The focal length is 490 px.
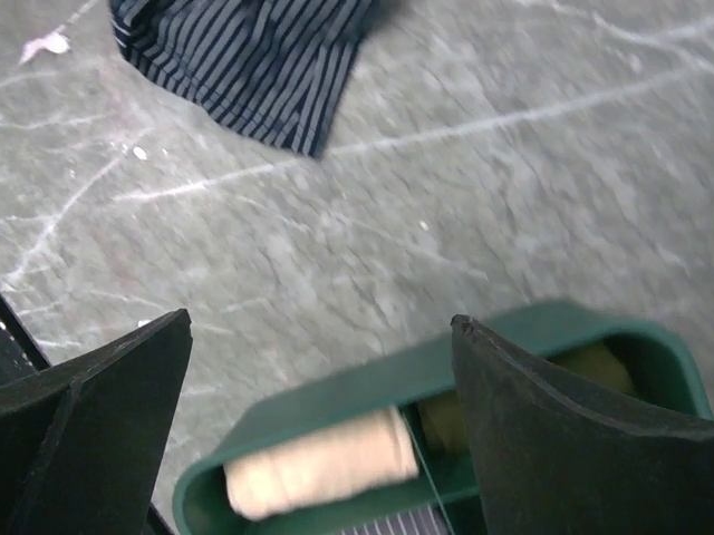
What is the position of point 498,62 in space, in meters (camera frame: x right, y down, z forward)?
(0.075, -0.109, 0.260)

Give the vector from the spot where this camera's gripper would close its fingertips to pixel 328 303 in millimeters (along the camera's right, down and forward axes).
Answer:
(-5, 4, 140)

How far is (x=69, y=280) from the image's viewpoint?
0.30 m

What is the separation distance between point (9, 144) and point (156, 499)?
0.25 m

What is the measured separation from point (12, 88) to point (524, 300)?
328 mm

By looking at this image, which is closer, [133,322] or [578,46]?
[578,46]

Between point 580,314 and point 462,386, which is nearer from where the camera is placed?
point 462,386

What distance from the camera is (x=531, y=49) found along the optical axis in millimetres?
258

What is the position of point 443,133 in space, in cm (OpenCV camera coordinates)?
(4.7, -7.4, 26.8)

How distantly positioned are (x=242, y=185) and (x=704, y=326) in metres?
0.27

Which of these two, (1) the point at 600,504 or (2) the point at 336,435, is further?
(2) the point at 336,435

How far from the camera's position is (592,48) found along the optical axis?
0.26 meters

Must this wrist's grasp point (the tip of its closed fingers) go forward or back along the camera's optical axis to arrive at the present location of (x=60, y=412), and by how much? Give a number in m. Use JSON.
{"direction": "back", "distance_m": 0.070}

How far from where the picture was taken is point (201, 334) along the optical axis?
297mm

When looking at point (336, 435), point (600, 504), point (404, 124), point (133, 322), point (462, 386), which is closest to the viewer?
point (600, 504)

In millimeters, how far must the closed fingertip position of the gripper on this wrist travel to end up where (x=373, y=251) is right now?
137

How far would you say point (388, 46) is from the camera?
0.26 metres

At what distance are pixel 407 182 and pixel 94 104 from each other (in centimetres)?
19.0

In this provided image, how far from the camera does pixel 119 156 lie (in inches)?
11.09

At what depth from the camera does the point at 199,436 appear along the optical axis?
309 mm

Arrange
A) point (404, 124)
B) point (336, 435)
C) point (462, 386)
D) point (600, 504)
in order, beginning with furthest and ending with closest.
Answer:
point (404, 124) > point (336, 435) > point (462, 386) > point (600, 504)

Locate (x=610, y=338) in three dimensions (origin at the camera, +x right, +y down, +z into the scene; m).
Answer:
(0.122, 0.034, 0.237)

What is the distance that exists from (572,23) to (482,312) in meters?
0.16

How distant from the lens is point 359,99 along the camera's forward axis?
0.27 m

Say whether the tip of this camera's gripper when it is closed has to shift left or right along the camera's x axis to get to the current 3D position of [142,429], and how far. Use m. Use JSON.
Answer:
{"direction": "left", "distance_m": 0.038}

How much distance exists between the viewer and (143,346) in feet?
0.37
